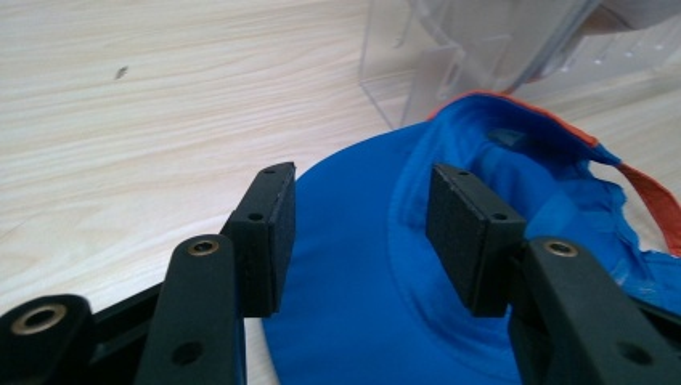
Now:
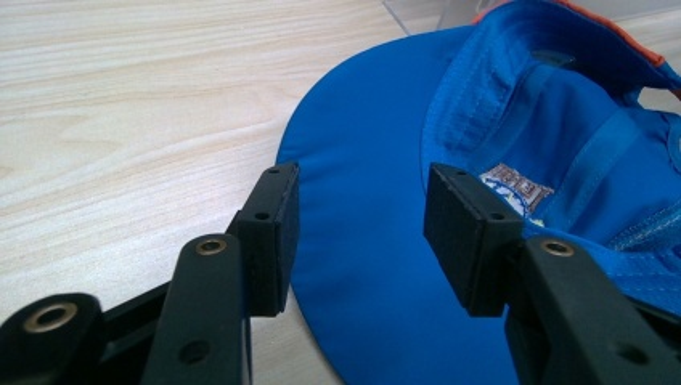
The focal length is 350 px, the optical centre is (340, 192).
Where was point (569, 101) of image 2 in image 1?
[515, 183]
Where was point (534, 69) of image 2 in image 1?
[487, 152]
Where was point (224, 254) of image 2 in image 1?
on the gripper
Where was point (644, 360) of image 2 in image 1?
on the gripper
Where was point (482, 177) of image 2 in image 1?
hidden
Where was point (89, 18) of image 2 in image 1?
[104, 115]
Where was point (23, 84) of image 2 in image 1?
[48, 180]
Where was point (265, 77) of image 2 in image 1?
[255, 162]
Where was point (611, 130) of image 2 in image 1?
[549, 211]
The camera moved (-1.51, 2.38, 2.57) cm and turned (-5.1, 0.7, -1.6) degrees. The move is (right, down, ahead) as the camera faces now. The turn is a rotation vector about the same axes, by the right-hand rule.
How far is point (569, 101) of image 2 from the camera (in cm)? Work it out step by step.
Same point in image 1: (515, 183)
Lens distortion: small
Corrected for the turn = (515, 183) rotated by (5.1, -0.7, 1.6) degrees = (511, 157)
Disparity in x = 511 − 569 = -58 px
Pixels from centre = 511 − 340 = 171 px
Depth = (focal length × move right − pixels from centre × move ahead) ÷ disparity = (350 × (-1.51) − 171 × 2.57) ÷ (-58) = (-528.5 − 439.47) ÷ (-58) = -967.97 ÷ (-58) = 16.7 cm
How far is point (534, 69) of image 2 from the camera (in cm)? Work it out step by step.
Same point in image 1: (487, 152)
Lens distortion: small
Corrected for the turn = (487, 152) rotated by (5.1, -0.7, 1.6) degrees = (485, 124)
Disparity in y = 124 − 69 = 55 px
Pixels from centre = 124 − 192 = -68 px
Depth = (focal length × move down − pixels from centre × move ahead) ÷ disparity = (350 × 2.38 − (-68) × 2.57) ÷ 55 = (833 − (-174.76)) ÷ 55 = 1007.76 ÷ 55 = 18.3 cm
